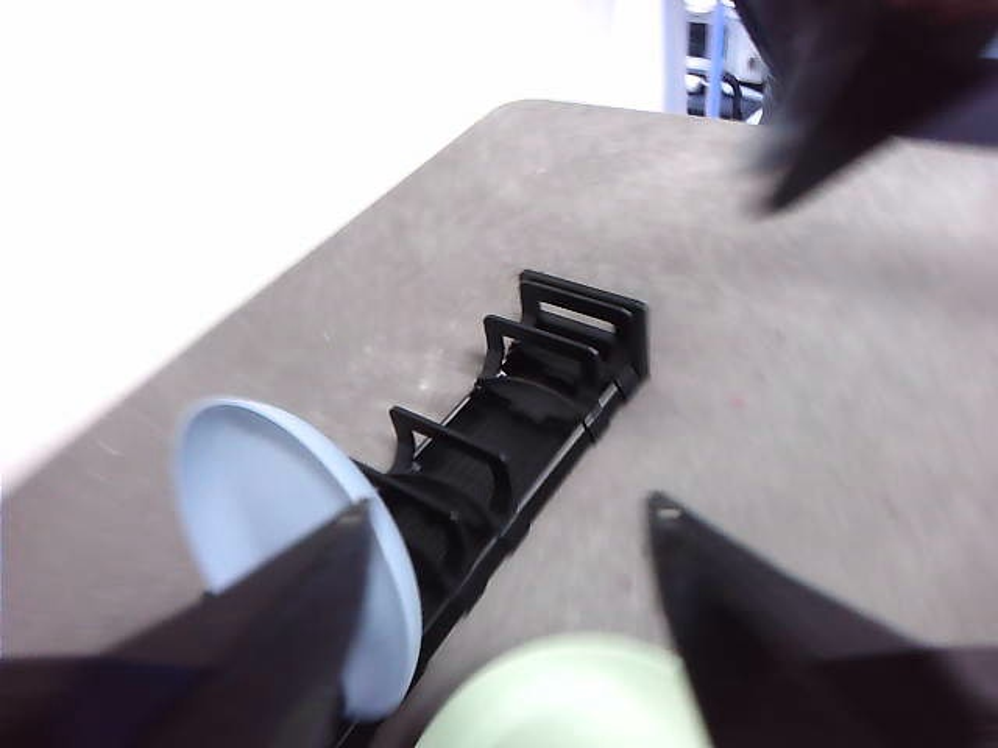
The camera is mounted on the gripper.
Prompt: Along the approach vector, what's the offset from the TCP to the green plate at (x=569, y=703)?
Response: 20.1 cm

Prompt: quick one: wrist camera frame, up or down for the fingers to point at the green plate at (x=569, y=703)
Response: down

Prompt: Could you tell me how far to the left or right the green plate at (x=569, y=703) is from the fingers?
Response: 3.4 cm right

